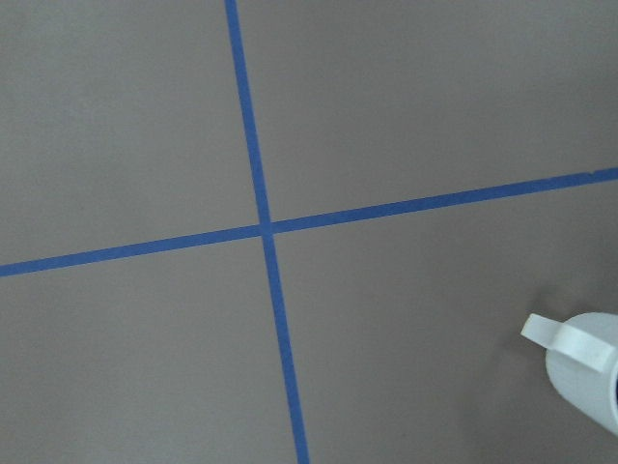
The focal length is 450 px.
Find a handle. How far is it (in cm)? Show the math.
Pixel: (561, 337)
Edge pixels: (526, 322), (607, 358)
Span in pixels = √((607 - 526)² + (358 - 322)²) = 89 px
Physical span ≈ 6.4 cm
Depth = focal length × physical span / span in pixels = 450 × 6.4 / 89 = 32.4 cm
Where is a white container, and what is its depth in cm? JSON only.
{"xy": [580, 343], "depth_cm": 30.0}
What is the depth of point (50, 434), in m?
0.39
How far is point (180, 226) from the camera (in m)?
0.39
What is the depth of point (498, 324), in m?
0.36
